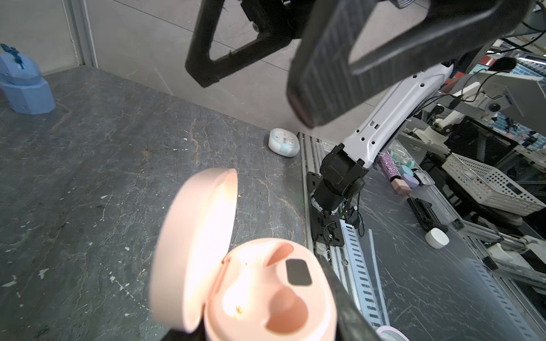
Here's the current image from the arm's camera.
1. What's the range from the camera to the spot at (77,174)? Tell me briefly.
Depth: 32.7 centimeters.
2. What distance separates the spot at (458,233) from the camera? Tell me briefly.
I'd estimate 57.6 centimeters.
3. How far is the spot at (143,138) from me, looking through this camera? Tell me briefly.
It's about 43.9 centimeters away.
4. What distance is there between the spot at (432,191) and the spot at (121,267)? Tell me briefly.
It's about 93.8 centimeters.
